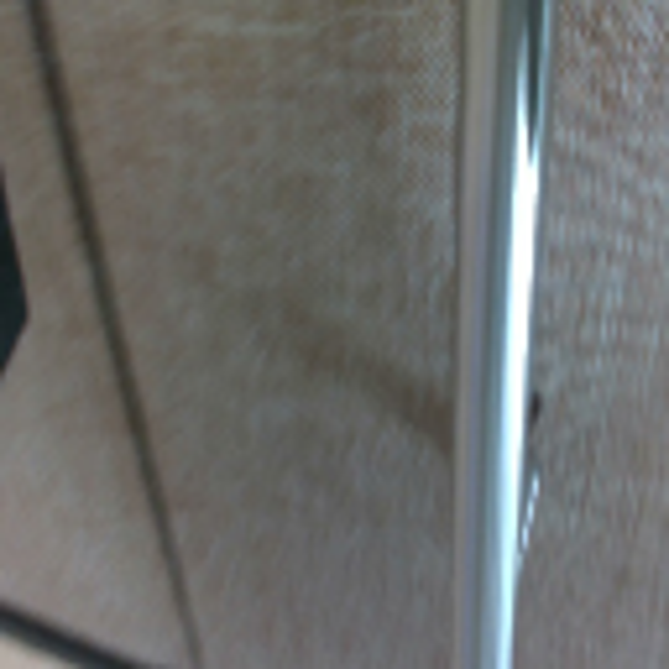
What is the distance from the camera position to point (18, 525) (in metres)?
0.248

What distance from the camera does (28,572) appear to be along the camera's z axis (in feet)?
0.853

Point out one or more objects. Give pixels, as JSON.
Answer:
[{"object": "handle", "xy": [499, 342]}]
